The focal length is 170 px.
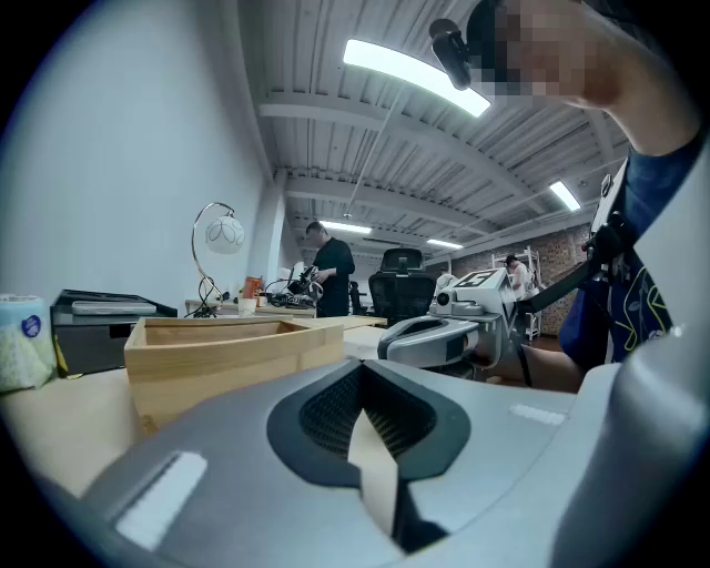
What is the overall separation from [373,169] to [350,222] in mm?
1820

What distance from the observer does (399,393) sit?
71mm

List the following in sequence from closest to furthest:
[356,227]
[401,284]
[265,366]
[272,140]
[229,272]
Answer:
[265,366] < [401,284] < [229,272] < [272,140] < [356,227]

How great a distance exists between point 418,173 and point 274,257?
302.7 centimetres

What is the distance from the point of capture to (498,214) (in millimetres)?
3372

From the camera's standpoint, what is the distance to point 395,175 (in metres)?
2.930

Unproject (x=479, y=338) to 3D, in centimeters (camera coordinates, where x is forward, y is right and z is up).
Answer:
(15.3, 13.4, -6.2)

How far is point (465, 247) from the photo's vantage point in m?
4.646

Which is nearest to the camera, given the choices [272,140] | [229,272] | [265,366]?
[265,366]

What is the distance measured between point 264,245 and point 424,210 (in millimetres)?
3332

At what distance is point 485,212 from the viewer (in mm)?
3444

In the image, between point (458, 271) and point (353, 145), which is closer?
point (353, 145)

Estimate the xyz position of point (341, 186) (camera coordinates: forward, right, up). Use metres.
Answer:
(3.162, -0.320, 1.960)

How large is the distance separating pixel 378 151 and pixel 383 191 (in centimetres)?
101.3

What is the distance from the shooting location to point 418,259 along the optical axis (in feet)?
4.223

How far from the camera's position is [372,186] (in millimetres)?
3341

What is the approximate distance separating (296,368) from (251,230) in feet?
8.797

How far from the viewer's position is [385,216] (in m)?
4.178

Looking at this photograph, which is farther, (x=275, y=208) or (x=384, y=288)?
(x=275, y=208)

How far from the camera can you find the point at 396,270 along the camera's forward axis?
1300mm

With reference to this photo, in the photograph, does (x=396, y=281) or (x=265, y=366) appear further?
(x=396, y=281)

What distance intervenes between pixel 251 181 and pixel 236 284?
151.3 cm

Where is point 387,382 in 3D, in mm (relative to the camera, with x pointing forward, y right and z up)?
(80, 16, -53)
